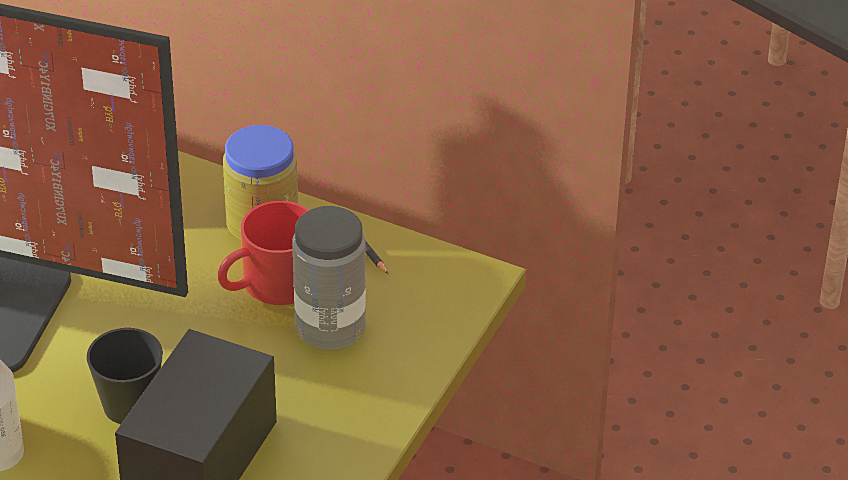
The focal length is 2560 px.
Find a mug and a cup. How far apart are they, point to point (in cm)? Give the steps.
Mug: at (266, 253), depth ~ 269.0 cm
Cup: at (123, 368), depth ~ 263.2 cm
Difference across the image ~ 18.5 cm
Depth difference = 269.0 - 263.2 = 5.8 cm
Distance = sqrt(difference across the image**2 + depth difference**2) = sqrt(18.5**2 + 5.8**2) = 19.4 cm
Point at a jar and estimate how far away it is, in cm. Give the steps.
Position in the image: (257, 171)
Opposite edges: (224, 183), (296, 179)
Size in pixels = sqrt((296 - 224)**2 + (183 - 179)**2) = 72 px
Real size ~ 7.7 cm
Depth = focal length * real size / size in pixels = 2560 * 7.7 / 72 = 273.8 cm
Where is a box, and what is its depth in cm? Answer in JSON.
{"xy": [200, 413], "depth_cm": 249.1}
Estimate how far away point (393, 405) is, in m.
2.635
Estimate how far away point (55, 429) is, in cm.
260.6
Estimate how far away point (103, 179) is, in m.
2.536
